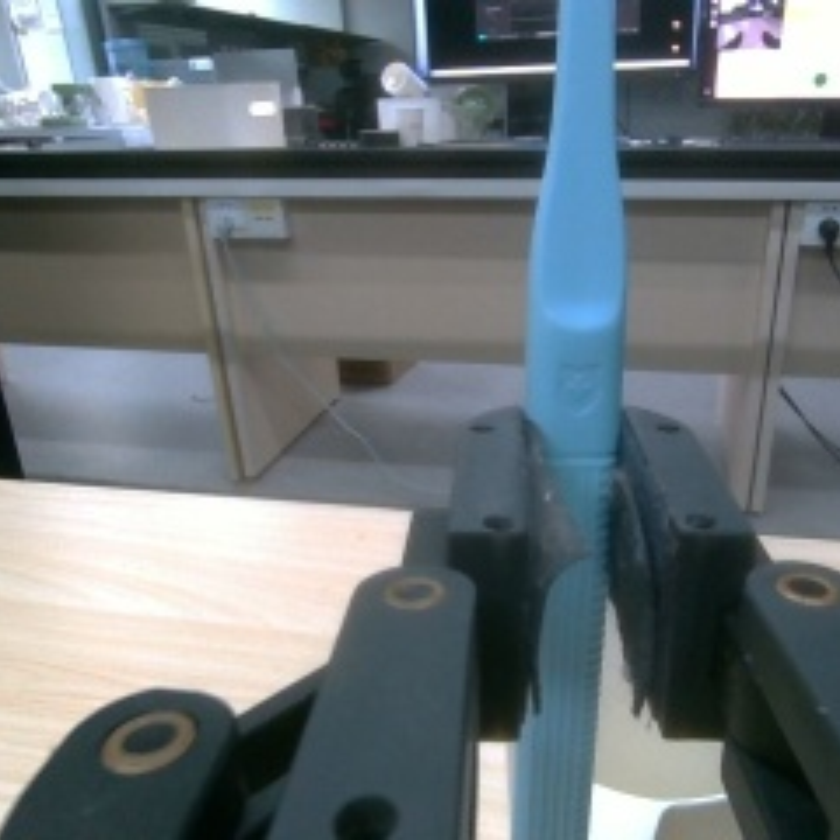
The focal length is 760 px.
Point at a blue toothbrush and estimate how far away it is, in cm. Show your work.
Location: (579, 285)
Edge pixels: (529, 417), (617, 421)
Apparent size = √((617 − 529)² + (421 − 417)²) = 88 px
Real size ≈ 1.1 cm
Distance from the camera = focal length × real size / apparent size = 760 × 1.1 / 88 = 9.5 cm
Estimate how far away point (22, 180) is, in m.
1.152
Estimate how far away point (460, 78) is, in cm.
171.7
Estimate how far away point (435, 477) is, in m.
1.724
